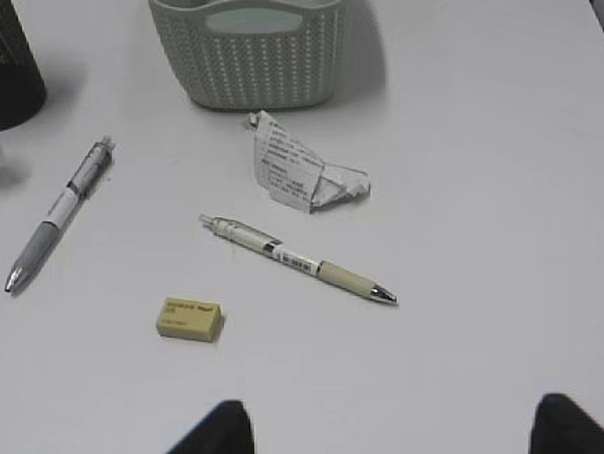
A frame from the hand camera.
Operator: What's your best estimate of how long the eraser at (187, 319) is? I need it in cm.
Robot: about 3.5 cm
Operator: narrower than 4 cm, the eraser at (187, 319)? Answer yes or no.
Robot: yes
